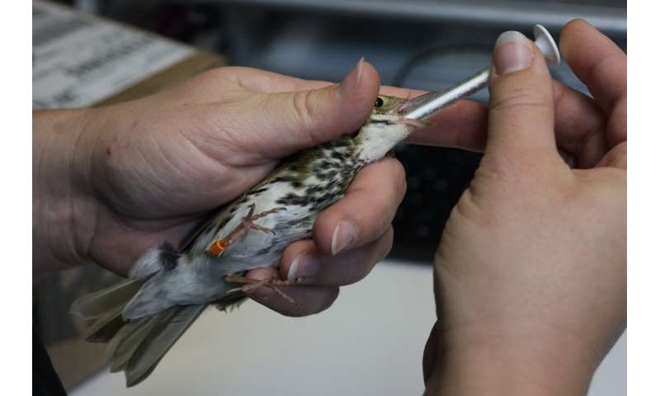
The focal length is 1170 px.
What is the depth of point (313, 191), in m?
0.434
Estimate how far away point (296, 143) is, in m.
0.440
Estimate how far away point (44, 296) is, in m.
0.548
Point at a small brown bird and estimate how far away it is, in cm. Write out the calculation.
Pixel: (229, 247)
Opposite edges: (91, 341), (403, 101)
Apparent span = sqrt((403 - 91)**2 + (341 - 101)**2) = 394 px
Real span ~ 15.0 cm
Distance from the camera = focal length * real span / apparent span = 1170 * 15.0 / 394 = 44.5 cm
